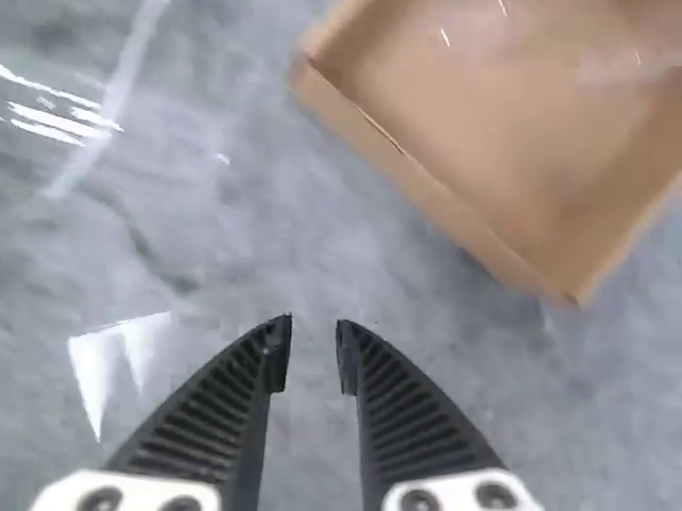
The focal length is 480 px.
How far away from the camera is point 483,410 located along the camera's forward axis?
0.804 feet

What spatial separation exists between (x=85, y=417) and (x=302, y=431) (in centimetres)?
9.7

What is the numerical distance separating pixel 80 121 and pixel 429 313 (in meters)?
0.180

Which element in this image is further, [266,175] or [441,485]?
[266,175]

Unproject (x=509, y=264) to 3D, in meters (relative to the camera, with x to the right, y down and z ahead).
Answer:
(0.075, 0.004, 0.225)

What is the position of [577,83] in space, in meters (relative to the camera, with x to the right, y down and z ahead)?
(0.128, -0.098, 0.272)

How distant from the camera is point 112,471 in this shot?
0.258 ft

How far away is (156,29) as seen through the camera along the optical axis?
211mm

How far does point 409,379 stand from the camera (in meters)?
0.108

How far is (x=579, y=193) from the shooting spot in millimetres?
272

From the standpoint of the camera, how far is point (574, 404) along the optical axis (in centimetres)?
25.3

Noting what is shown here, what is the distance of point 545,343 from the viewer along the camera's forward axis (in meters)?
0.248

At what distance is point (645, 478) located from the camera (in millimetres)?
263

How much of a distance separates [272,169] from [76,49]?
96 mm

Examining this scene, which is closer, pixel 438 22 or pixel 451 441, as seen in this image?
pixel 451 441

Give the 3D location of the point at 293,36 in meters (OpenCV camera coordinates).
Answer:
(-0.026, -0.101, 0.221)

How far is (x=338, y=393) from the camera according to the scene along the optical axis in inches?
9.14

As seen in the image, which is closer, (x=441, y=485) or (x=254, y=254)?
(x=441, y=485)

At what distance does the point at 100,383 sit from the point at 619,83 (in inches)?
12.35

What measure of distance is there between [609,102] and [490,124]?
0.240 feet

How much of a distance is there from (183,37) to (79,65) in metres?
0.045
